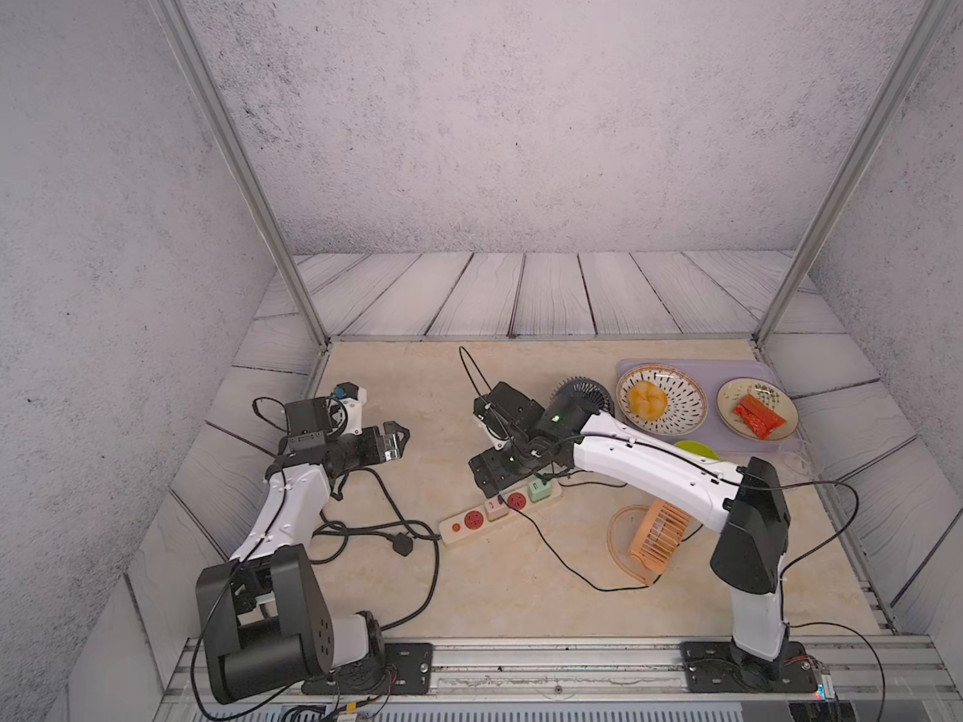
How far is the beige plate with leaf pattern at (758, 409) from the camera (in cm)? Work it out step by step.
Physical span ≈ 17.3 cm
Edge pixels: (718, 409), (798, 409)
Apparent span = 798 - 718 = 80 px
Focal length ≈ 470 px
Distance from the camera = focal length * physical span / apparent span = 470 * 17.3 / 80 = 101.6 cm
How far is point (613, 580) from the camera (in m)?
0.841
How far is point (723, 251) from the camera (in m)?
1.077
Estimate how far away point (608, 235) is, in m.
1.042
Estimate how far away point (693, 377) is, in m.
1.096
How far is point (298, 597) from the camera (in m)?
0.424
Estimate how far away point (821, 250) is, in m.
1.035
